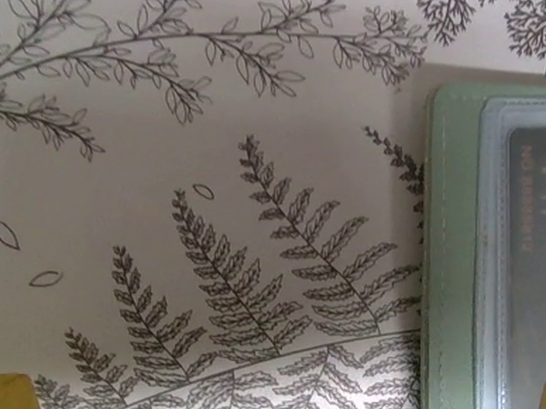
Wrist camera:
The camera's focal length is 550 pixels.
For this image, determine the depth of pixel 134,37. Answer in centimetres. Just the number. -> 12.2
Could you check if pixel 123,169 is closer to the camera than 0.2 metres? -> yes
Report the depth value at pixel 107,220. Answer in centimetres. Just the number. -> 12.3
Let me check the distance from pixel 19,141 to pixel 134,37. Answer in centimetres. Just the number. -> 3.4
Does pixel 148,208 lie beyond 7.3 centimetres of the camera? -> yes
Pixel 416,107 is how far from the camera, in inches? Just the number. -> 5.2
